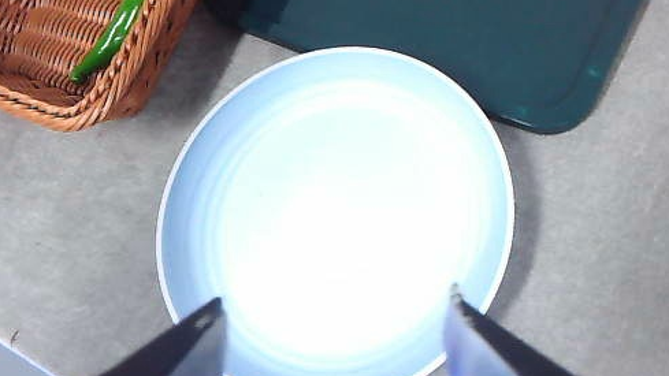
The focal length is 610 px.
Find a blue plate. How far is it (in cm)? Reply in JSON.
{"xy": [196, 197], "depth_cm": 37.7}
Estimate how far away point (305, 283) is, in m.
0.344
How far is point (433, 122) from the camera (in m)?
0.348
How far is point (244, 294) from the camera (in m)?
0.354
